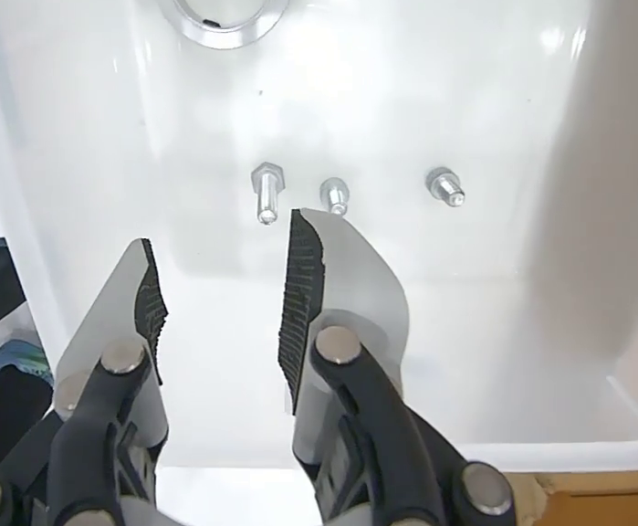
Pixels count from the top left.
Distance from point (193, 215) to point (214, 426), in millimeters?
98
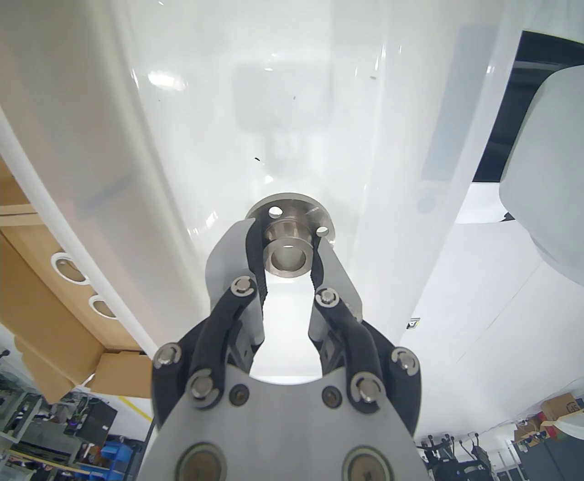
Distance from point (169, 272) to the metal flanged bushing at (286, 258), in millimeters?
148
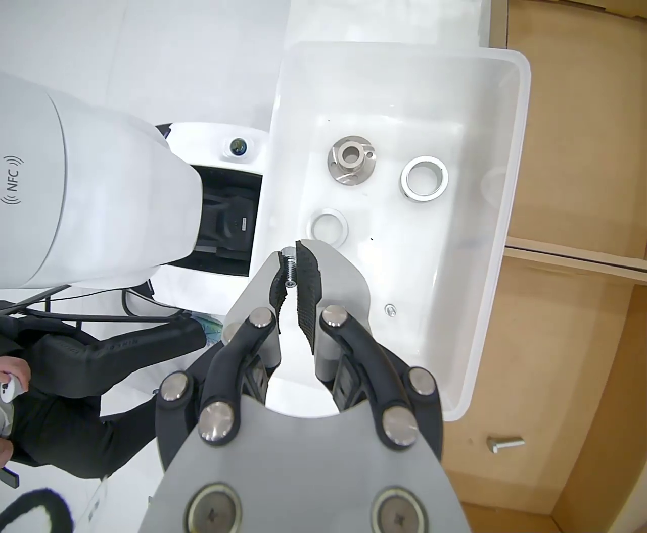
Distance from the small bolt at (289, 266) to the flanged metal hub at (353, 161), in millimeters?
192
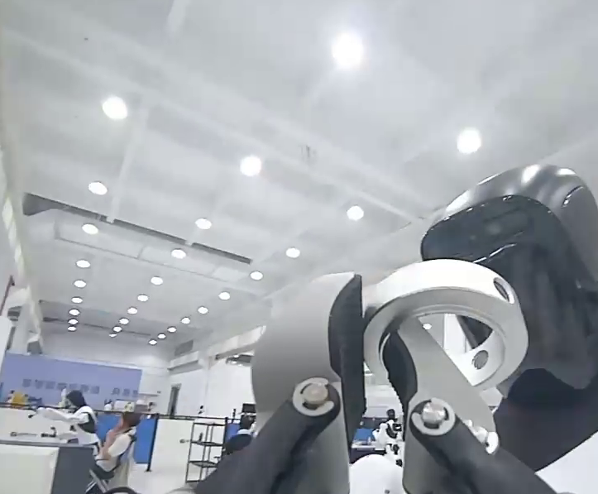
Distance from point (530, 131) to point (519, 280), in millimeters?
4255
